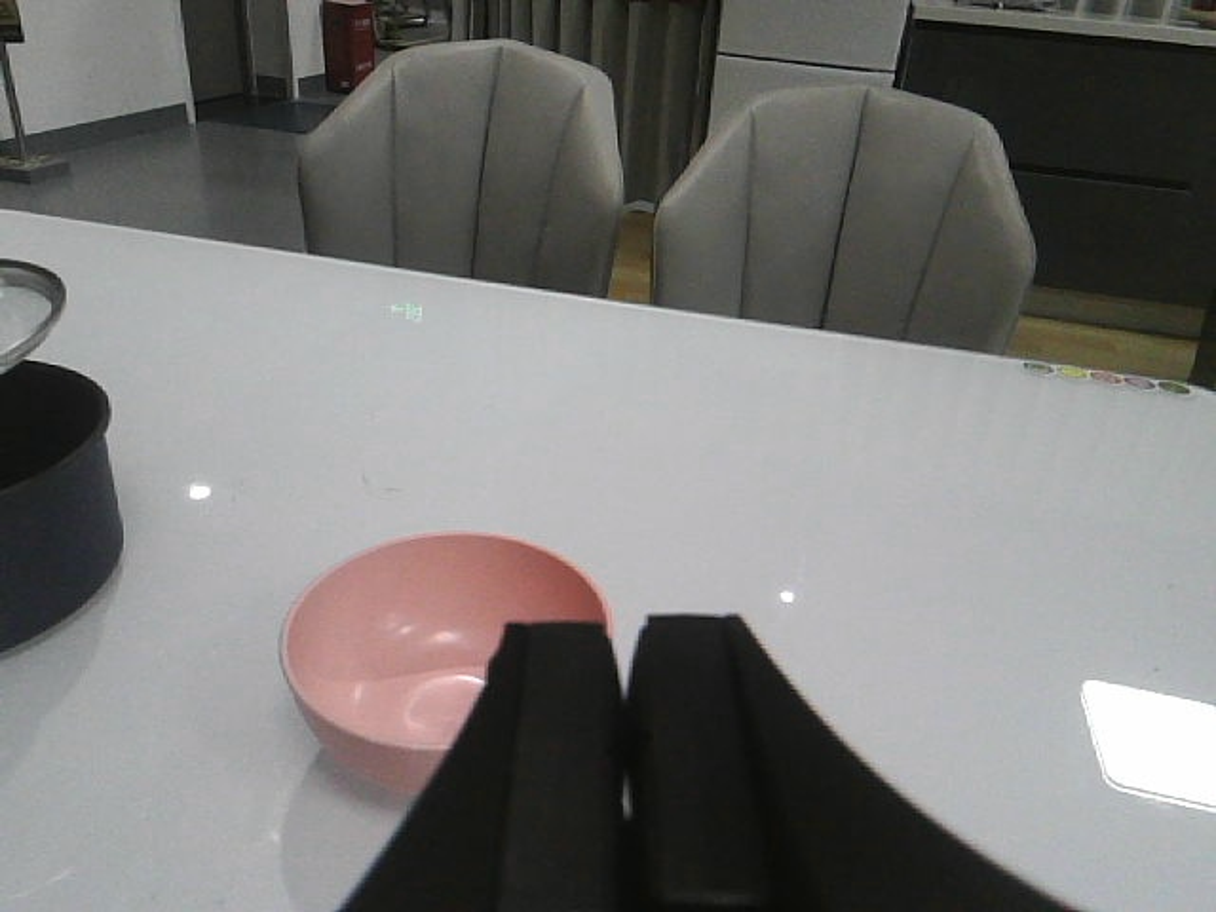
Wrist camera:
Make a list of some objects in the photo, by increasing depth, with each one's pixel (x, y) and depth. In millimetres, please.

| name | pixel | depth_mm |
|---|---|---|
| pink bowl | [384, 658] | 408 |
| black pot | [61, 536] | 430 |
| gray upholstered chair | [892, 213] | 1250 |
| gray upholstered chair | [489, 160] | 1414 |

